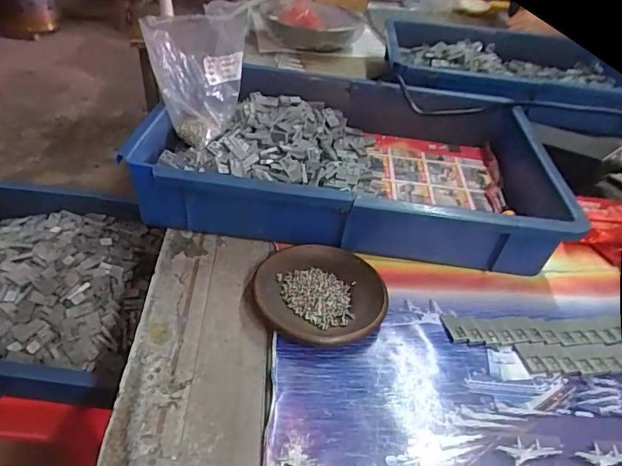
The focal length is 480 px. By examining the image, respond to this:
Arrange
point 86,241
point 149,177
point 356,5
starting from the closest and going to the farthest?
point 149,177, point 86,241, point 356,5

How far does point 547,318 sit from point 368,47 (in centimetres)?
72.3

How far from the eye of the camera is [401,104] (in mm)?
634

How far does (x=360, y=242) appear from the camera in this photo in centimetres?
45.7

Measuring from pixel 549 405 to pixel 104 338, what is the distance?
0.436 m

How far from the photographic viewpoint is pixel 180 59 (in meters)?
0.506

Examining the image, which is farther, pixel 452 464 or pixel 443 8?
pixel 443 8

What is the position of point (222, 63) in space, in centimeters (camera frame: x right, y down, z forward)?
(-10.0, -19.2, 53.8)

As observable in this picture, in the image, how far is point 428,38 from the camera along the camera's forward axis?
2.865 feet

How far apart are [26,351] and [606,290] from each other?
59.7 centimetres

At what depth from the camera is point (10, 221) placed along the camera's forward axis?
2.254 feet

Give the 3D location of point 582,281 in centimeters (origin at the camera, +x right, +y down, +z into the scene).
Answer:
(27.6, 4.9, 48.2)

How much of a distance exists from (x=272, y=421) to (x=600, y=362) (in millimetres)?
276

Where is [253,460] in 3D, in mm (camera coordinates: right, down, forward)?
(-37, 146, 307)

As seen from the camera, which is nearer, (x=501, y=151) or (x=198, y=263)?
(x=198, y=263)

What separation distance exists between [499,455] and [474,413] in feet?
0.105

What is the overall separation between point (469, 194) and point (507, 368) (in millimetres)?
252

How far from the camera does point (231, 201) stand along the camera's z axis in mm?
429

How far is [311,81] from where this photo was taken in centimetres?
63.9

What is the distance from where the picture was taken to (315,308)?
1.306 ft

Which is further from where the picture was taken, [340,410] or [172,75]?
[172,75]

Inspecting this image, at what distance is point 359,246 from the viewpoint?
0.462m

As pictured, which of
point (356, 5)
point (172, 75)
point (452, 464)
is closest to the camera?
point (452, 464)
